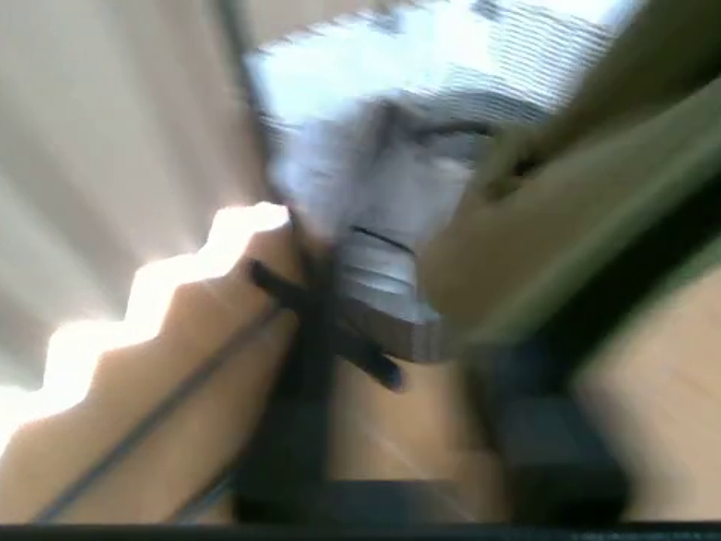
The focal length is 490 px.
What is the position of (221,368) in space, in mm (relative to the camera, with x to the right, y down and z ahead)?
(-241, 170, 856)

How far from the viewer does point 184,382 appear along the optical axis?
0.846m

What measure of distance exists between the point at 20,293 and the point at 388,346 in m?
0.573

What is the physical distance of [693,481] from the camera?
2.296ft

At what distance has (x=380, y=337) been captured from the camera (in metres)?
0.762

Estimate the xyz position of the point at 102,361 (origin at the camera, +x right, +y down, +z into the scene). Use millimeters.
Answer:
(-462, 163, 881)

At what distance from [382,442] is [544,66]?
23.31 inches

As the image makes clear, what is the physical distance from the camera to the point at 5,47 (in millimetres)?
577

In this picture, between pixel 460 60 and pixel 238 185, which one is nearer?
pixel 460 60

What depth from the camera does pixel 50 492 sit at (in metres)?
0.757

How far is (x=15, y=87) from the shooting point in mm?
608

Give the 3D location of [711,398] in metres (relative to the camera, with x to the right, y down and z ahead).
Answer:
(0.547, 0.201, 0.762)

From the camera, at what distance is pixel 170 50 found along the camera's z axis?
71.9 cm

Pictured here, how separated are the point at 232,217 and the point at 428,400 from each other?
0.524 m

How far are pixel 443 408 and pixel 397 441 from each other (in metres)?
0.091

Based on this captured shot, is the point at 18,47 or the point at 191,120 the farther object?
the point at 191,120

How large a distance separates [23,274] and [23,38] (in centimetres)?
33.5

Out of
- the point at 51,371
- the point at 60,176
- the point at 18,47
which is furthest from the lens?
the point at 51,371

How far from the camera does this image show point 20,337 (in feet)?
2.570

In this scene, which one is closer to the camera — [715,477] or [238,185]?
[715,477]

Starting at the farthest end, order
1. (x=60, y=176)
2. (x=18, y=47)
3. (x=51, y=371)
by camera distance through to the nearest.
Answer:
(x=51, y=371), (x=60, y=176), (x=18, y=47)

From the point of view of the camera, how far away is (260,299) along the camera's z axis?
92.7 cm

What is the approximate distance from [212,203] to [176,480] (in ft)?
1.594
